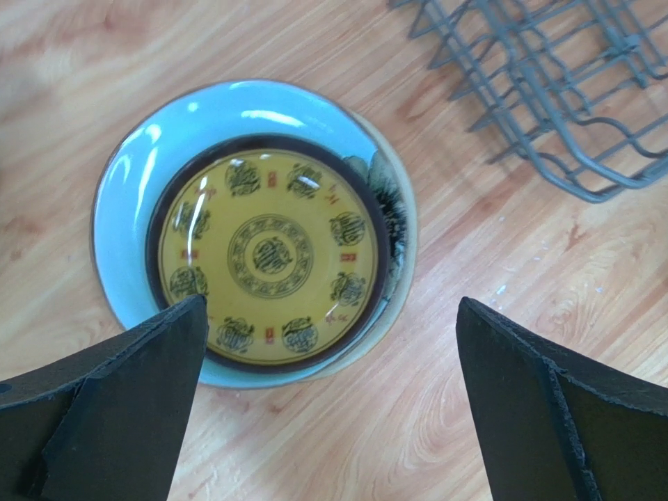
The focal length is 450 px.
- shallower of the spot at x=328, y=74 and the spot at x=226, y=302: the spot at x=226, y=302
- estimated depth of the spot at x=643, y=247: 35.4 cm
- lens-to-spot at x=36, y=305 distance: 30.0 cm
